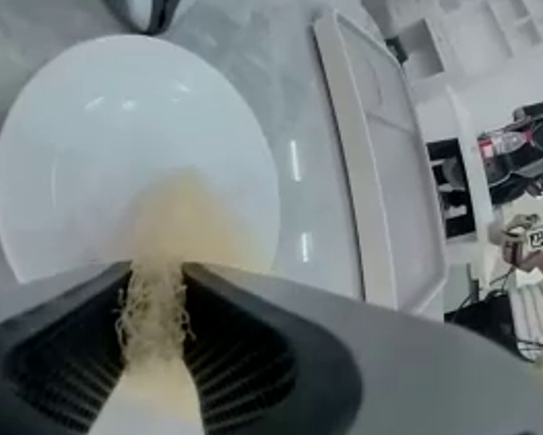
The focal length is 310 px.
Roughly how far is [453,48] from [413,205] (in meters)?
3.19

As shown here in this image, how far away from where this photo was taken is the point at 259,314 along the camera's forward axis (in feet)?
0.28

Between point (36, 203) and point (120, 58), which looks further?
point (120, 58)

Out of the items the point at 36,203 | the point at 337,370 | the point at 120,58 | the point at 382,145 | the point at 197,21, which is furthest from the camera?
the point at 382,145

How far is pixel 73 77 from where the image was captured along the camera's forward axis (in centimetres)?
10.7

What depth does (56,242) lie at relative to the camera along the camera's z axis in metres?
0.11

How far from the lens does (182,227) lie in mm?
136

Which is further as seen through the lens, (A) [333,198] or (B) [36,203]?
(A) [333,198]

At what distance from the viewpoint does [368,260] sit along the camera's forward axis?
30.0cm

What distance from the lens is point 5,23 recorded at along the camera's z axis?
84mm

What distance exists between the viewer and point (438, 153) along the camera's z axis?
4.450 feet

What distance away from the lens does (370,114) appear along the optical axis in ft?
1.16

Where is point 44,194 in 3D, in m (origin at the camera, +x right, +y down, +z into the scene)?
(-0.086, -0.003, 0.102)

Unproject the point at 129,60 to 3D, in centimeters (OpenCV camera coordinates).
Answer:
(-6.7, -7.4, 12.8)

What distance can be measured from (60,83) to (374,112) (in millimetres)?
341

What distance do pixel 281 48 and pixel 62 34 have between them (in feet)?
0.64

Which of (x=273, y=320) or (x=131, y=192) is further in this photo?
(x=131, y=192)

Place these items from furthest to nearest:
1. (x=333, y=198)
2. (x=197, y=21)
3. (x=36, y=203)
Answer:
(x=333, y=198) > (x=197, y=21) > (x=36, y=203)

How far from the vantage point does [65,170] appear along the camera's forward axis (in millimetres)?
109

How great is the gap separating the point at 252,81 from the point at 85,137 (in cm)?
13.8

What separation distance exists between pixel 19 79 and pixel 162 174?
0.08 m

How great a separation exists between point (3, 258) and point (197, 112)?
12.1 centimetres

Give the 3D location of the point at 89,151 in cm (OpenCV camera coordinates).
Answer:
(-7.6, -2.5, 11.7)
